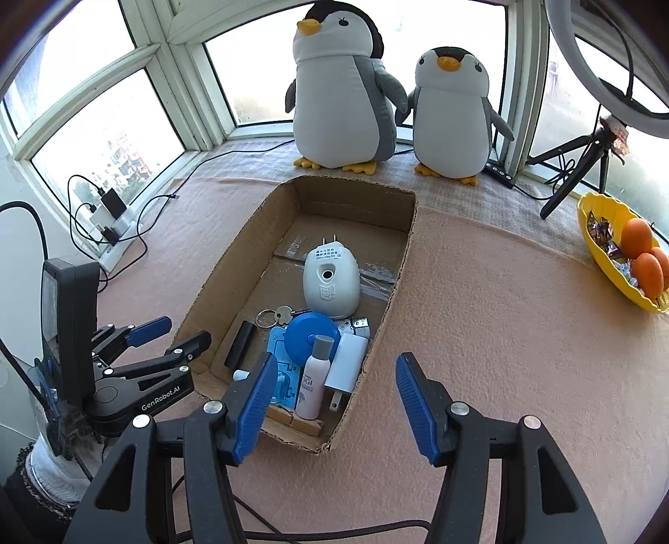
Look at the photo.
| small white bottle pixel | (315,383) |
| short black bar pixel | (241,344) |
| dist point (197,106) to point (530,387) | 33 inches |
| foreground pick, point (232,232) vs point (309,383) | point (309,383) |
